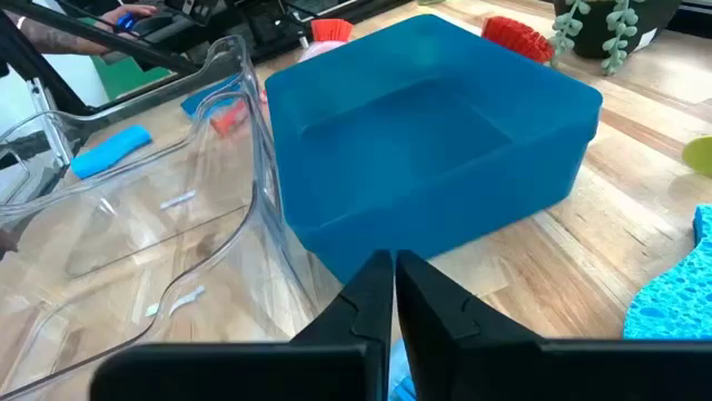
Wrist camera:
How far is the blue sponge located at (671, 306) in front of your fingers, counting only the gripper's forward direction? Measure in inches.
1.6 in

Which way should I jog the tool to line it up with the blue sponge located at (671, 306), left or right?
Right

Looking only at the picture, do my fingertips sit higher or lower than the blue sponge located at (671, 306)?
Higher

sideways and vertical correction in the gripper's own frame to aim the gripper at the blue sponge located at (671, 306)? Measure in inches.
5.1 in to the right / 1.9 in down

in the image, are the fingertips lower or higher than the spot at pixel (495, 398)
Higher

